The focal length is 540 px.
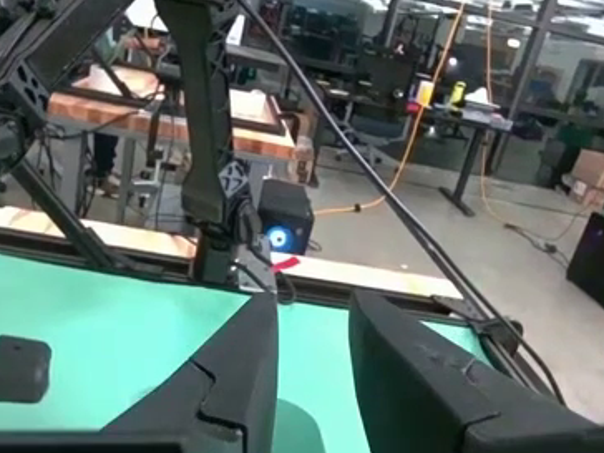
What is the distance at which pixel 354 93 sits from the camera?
3.801 meters

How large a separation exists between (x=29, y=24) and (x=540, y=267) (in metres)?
3.498

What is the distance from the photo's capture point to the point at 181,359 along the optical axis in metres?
0.540

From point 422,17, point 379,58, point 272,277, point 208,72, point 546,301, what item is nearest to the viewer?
point 208,72

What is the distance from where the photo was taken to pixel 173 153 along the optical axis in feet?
5.104

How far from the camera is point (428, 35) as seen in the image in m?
4.537

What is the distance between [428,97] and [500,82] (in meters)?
1.423

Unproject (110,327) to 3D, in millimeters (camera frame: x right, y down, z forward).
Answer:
(-202, 106, 558)

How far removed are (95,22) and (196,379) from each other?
0.389m

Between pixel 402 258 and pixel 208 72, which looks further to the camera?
pixel 402 258

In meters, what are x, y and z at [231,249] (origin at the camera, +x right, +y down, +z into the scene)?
(-0.090, 0.029, 0.678)

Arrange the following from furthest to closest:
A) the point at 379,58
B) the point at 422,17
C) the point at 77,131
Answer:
1. the point at 422,17
2. the point at 379,58
3. the point at 77,131

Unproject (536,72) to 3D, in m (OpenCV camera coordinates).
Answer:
(2.021, -1.333, 4.755)

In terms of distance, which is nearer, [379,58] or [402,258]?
[402,258]

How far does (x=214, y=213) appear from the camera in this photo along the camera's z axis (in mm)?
634

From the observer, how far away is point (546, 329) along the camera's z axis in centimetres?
266.4

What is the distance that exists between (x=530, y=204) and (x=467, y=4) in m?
1.743

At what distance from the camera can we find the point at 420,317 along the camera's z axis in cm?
73.3

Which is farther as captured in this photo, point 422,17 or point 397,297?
point 422,17

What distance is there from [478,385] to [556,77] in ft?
17.526

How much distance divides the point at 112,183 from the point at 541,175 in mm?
4122

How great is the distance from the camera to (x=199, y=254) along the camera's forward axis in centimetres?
68.1

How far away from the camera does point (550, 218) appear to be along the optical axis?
14.513 ft
